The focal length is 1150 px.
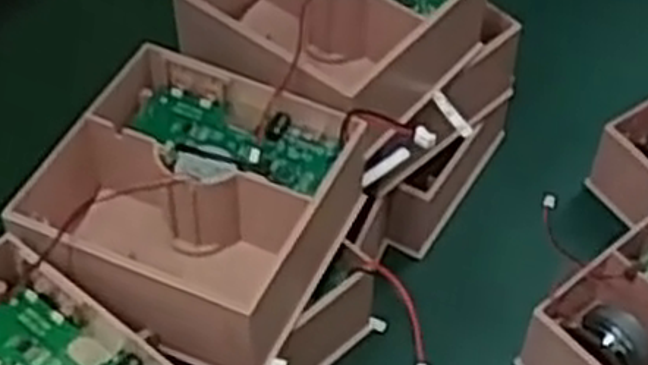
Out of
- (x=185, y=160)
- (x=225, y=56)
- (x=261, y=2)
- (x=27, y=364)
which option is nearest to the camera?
(x=27, y=364)

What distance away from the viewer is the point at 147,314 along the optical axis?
1.392ft

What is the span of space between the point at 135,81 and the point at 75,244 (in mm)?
90

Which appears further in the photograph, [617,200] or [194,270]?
[617,200]

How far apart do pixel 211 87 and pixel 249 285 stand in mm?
82

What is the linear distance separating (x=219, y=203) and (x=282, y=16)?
13.8 cm

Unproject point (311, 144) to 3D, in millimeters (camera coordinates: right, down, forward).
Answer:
(-5, -15, 460)

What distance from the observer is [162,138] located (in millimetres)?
464

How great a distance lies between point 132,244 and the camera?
46.5 cm

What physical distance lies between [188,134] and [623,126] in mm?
246

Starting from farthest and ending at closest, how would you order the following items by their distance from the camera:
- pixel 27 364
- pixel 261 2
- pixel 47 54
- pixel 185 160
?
pixel 47 54 → pixel 261 2 → pixel 185 160 → pixel 27 364

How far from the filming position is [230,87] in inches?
18.47

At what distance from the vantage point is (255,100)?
0.467 meters

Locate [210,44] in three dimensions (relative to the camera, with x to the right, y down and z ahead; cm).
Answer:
(-4.8, -5.9, 49.4)

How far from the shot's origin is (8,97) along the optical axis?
68.5 centimetres

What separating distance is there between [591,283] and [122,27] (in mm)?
329

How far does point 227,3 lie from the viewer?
0.552m

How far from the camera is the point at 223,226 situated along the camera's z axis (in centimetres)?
44.9

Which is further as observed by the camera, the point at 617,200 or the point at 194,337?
the point at 617,200

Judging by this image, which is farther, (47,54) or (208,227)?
(47,54)

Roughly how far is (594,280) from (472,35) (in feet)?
0.415

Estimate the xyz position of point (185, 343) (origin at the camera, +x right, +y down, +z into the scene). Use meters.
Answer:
(-0.051, 0.059, 0.429)

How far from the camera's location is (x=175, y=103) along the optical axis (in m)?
0.473
